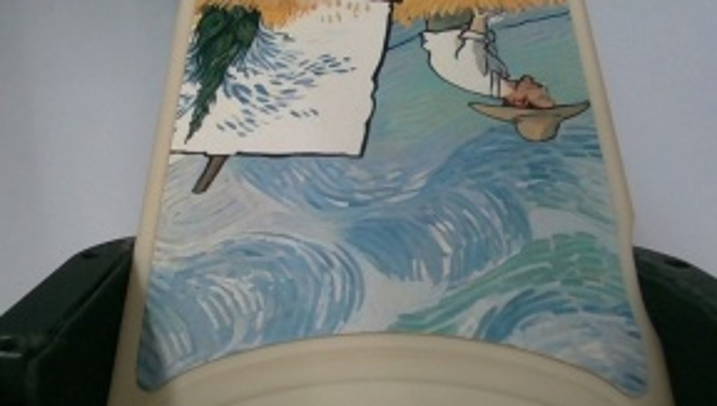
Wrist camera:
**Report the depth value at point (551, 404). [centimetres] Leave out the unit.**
7.0

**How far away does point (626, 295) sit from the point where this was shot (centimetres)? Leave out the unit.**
7.6

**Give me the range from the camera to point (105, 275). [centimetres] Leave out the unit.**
7.2

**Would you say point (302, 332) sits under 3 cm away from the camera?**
No

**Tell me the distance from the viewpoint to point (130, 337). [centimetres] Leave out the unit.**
7.2

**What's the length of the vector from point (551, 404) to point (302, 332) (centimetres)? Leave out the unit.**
3.3

